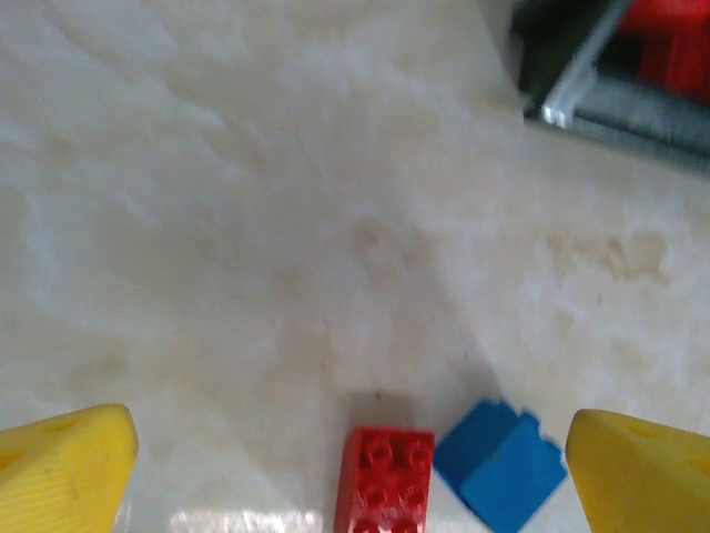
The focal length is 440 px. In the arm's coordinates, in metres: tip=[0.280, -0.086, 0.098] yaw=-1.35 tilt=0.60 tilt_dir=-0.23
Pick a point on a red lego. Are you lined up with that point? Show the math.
Red lego: at (385, 472)
Going straight down, the gripper lands at: (289, 369)
Error right in the picture ≈ 0.034 m
Error up in the picture ≈ -0.037 m
Picture right, in the arm's axes = (cos(yaw), sin(yaw)) = (cos(-1.35), sin(-1.35)) = (0.219, -0.976)
Picture up, in the arm's axes = (-sin(yaw), cos(yaw)) = (0.976, 0.219)
Move = error right × picture right + error up × picture up = 0.034 × (0.219, -0.976) + (-0.037) × (0.976, 0.219) = (-0.029, -0.041) m
New position = tip + move = (0.280, -0.086) + (-0.029, -0.041) = (0.251, -0.127) m
Distance to move = √((-0.029)² + (-0.041)²) = 0.050 m
Lined up (within 0.02 m)? 0.050 ≥ 0.02, so no
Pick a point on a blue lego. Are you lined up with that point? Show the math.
Blue lego: at (494, 460)
Going straight down, the gripper lands at: (289, 369)
Error right in the picture ≈ 0.074 m
Error up in the picture ≈ -0.033 m
Picture right, in the arm's axes = (cos(yaw), sin(yaw)) = (cos(-1.35), sin(-1.35)) = (0.219, -0.976)
Picture up, in the arm's axes = (-sin(yaw), cos(yaw)) = (0.976, 0.219)
Move = error right × picture right + error up × picture up = 0.074 × (0.219, -0.976) + (-0.033) × (0.976, 0.219) = (-0.016, -0.079) m
New position = tip + move = (0.280, -0.086) + (-0.016, -0.079) = (0.264, -0.165) m
Distance to move = √((-0.016)² + (-0.079)²) = 0.081 m
Lined up (within 0.02 m)? 0.081 ≥ 0.02, so no
